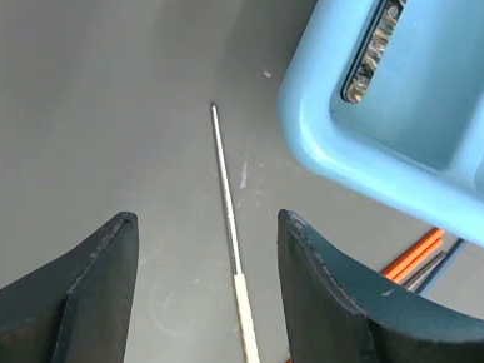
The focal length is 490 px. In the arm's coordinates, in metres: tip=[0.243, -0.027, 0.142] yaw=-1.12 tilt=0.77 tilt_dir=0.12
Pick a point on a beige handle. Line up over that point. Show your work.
Beige handle: pixel (242, 296)
Where the gripper would land: (137, 161)
Error right in the picture ≈ 0.064 m
Error up in the picture ≈ -0.089 m
Picture right, in the arm's axes = (cos(yaw), sin(yaw)) = (cos(-1.12), sin(-1.12)) = (0.436, -0.900)
Picture up, in the arm's axes = (-sin(yaw), cos(yaw)) = (0.900, 0.436)
Move = error right × picture right + error up × picture up = 0.064 × (0.436, -0.900) + (-0.089) × (0.900, 0.436) = (-0.052, -0.096) m
New position = tip + move = (0.243, -0.027) + (-0.052, -0.096) = (0.191, -0.123) m
Distance to move = √((-0.052)² + (-0.096)²) = 0.109 m
Lined up to begin with (within 0.02 m)? 0.109 ≥ 0.02, so no
